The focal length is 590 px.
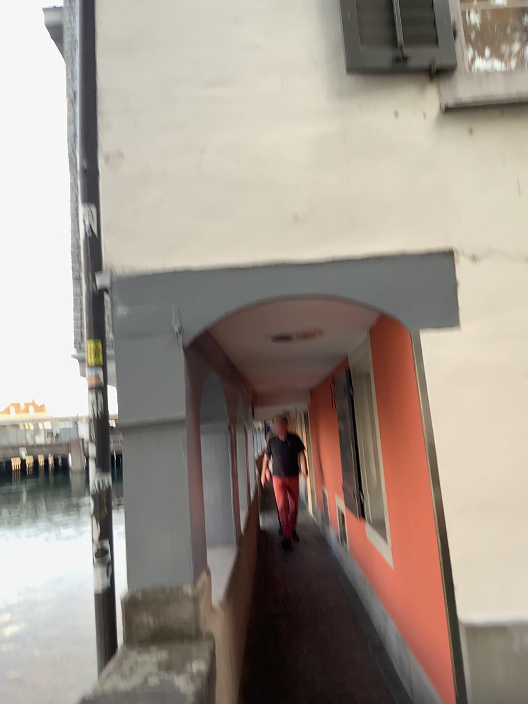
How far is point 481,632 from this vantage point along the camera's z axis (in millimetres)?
2520

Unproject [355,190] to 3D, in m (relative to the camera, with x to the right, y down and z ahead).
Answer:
(0.43, -0.77, 2.83)

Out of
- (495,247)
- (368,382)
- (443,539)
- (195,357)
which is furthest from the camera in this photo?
(368,382)

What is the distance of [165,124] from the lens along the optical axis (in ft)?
9.51

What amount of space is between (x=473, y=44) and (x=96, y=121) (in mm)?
2064

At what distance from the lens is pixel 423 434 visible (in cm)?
281

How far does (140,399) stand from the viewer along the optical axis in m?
2.74

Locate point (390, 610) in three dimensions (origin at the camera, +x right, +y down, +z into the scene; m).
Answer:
(0.77, 1.59, 3.59)

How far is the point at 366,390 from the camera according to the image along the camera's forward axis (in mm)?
4750

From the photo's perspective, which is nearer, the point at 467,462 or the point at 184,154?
the point at 467,462

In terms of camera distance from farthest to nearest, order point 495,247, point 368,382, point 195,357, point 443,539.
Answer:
point 368,382 > point 195,357 > point 495,247 > point 443,539

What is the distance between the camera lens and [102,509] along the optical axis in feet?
9.03

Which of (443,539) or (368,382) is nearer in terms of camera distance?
(443,539)

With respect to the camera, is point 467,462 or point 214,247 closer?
point 467,462

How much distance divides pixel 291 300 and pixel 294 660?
2592mm

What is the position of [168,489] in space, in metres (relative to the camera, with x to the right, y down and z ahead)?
(-0.45, 0.64, 2.70)

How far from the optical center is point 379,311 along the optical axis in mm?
2840

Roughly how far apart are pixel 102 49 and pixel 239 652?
331cm

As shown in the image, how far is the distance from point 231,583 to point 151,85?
2.88 metres

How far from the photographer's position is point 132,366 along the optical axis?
9.06 feet

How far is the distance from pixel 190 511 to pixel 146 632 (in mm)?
529

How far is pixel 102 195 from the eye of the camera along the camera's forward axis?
2873 mm

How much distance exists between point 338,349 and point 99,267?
2.45m
